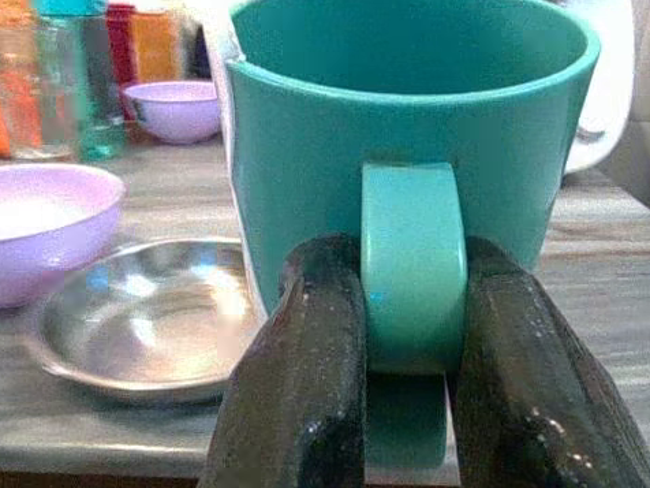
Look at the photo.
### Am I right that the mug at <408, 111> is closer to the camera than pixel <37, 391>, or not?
Yes.

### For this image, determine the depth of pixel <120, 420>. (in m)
Somewhere near 0.270 m.

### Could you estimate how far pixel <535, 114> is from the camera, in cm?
Depth: 8.9 cm.

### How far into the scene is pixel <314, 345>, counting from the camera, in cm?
Pixel <314, 345> sits about 6.4 cm away.

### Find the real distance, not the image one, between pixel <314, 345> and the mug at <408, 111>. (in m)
0.039 m

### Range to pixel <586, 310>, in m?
Around 0.365 m.

